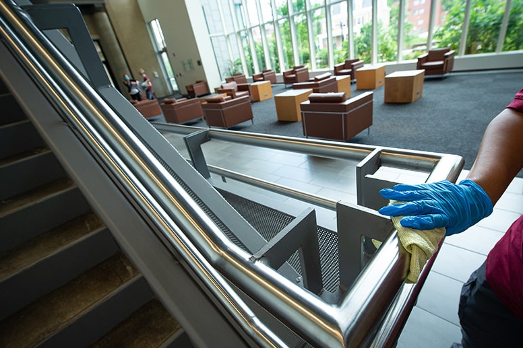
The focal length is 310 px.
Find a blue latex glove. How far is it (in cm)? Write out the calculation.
Pixel: (438, 205)
Edge pixels: (380, 208), (490, 205)
Apparent size = √((490 - 380)² + (208 - 205)²) = 110 px
Real size ≈ 23.0 cm
Depth = focal length · real size / apparent size = 310 · 23.0 / 110 = 64.8 cm
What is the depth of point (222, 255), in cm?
51.2
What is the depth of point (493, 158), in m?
0.778
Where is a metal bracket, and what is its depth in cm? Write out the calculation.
Pixel: (358, 238)
Edge pixels: (344, 291), (366, 208)
Apparent size = √((366 - 344)² + (291 - 208)²) = 86 px
Real size ≈ 17.4 cm
Depth = focal length · real size / apparent size = 310 · 17.4 / 86 = 62.7 cm
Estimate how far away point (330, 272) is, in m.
0.916
